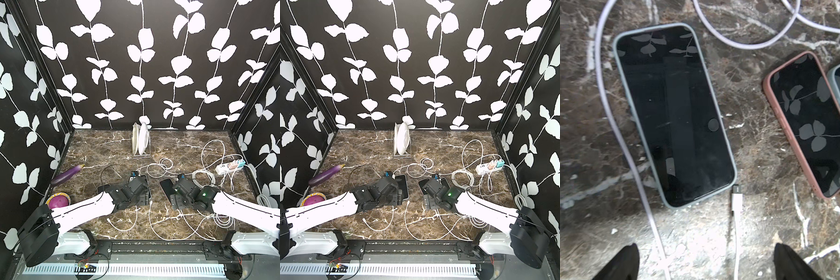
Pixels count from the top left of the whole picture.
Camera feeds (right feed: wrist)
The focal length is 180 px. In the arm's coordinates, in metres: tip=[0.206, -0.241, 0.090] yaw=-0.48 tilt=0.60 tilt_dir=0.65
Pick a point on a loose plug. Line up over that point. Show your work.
Loose plug: pixel (737, 197)
Spot straight below the gripper: (682, 213)
Gap right in the image ≈ 0.053 m
Gap up in the image ≈ 0.012 m
Image right, in the arm's axes = (cos(yaw), sin(yaw)) = (cos(-0.48), sin(-0.48)) = (0.887, -0.462)
Image up, in the arm's axes = (-sin(yaw), cos(yaw)) = (0.462, 0.887)
Move = gap right × image right + gap up × image up = 0.053 × (0.887, -0.462) + 0.012 × (0.462, 0.887) = (0.053, -0.014) m
Target = tip + move = (0.206, -0.241) + (0.053, -0.014) = (0.259, -0.255) m
Distance to move = √(0.053² + (-0.014)²) = 0.055 m
Already lined up (within 0.02 m)? 0.055 ≥ 0.02, so no
